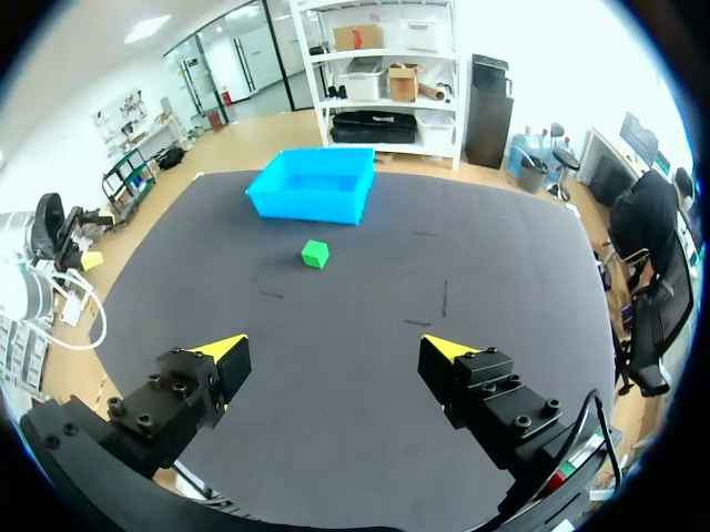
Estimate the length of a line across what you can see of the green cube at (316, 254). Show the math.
Physical span ≈ 4.2 cm
Edge pixels: (302, 251), (328, 257)
Span in pixels = √((328 - 302)² + (257 - 251)²) = 27 px
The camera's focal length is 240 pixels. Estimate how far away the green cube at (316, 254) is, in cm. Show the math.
Depth = focal length · physical span / span in pixels = 240 · 4.2 / 27 = 37.3 cm
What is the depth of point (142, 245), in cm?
51.0
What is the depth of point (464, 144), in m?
1.604
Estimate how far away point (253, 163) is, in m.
2.194
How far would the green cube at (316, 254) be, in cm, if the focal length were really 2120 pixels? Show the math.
Depth = focal length · physical span / span in pixels = 2120 · 4.2 / 27 = 329.8 cm
